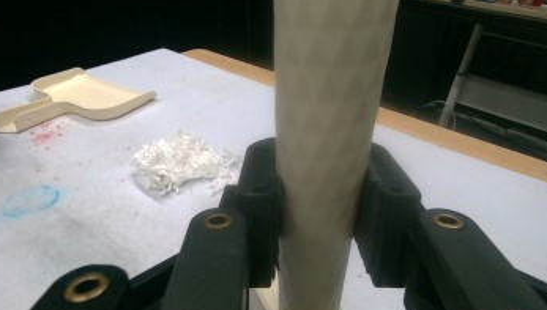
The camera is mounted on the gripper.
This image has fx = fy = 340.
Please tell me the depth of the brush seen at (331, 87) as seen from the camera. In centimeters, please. 6.7 cm.
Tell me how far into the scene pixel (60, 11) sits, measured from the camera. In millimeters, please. 1094 mm.
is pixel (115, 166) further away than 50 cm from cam No.
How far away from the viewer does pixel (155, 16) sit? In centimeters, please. 137.3 cm.
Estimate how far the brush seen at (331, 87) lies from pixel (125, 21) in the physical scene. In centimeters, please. 141.8 cm.
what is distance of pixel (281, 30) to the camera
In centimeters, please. 6.6 cm.
